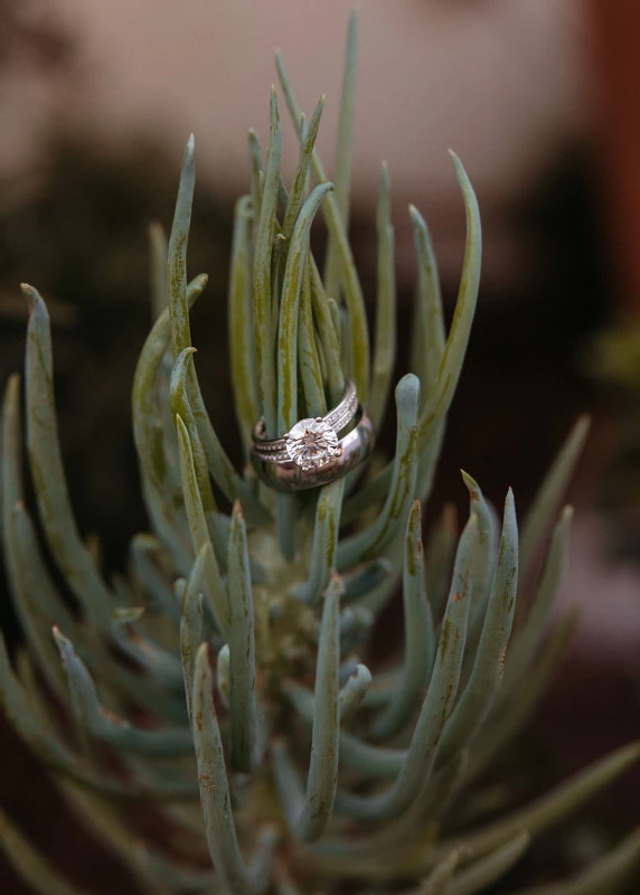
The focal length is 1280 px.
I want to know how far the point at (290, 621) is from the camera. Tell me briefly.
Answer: 24.2 cm or so.
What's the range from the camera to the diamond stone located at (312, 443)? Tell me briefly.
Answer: The depth is 20.2 cm.
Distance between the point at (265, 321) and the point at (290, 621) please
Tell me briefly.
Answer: ~6.7 cm
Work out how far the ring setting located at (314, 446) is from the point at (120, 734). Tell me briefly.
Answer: Close to 6.8 cm.
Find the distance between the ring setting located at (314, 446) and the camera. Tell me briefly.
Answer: Looks like 20.2 cm.
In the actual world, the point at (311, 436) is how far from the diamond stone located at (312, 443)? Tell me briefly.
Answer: Close to 0.1 cm.
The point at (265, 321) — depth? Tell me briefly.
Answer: The depth is 20.0 cm.
